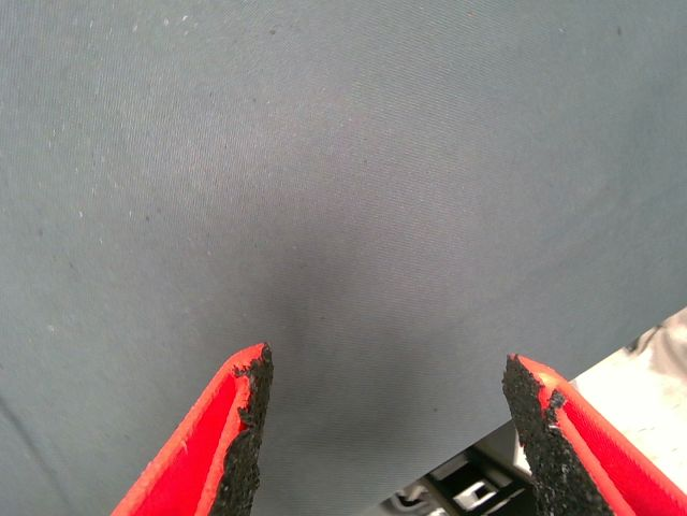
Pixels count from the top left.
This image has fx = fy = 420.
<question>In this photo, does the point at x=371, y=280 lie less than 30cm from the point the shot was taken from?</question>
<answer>Yep</answer>
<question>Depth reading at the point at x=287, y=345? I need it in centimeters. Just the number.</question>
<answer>16.7</answer>
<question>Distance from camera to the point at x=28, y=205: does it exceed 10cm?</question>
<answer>Yep</answer>
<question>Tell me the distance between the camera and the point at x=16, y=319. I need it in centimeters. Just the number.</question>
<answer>14.0</answer>
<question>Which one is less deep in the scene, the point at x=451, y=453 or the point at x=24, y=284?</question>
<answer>point at x=24, y=284</answer>
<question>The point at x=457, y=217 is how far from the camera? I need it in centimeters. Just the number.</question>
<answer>18.2</answer>
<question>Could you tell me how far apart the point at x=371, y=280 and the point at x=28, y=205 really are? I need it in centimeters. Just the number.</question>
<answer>12.5</answer>
